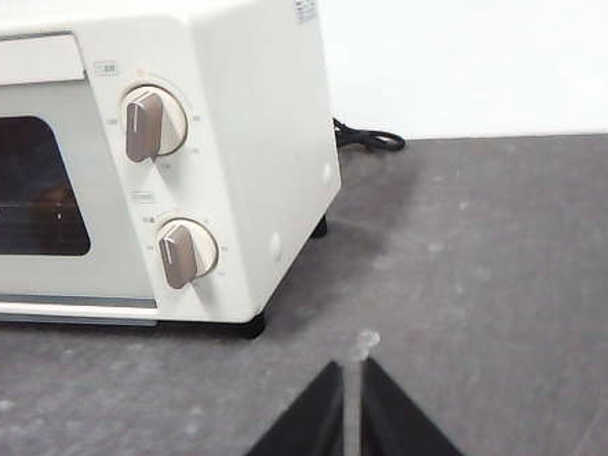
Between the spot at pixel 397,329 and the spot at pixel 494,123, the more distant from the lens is the spot at pixel 494,123.
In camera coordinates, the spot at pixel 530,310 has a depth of 0.386 metres.
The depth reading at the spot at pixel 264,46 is 0.375 metres.
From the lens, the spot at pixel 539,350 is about 0.349 metres away.
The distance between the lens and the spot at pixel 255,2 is 0.365 metres.
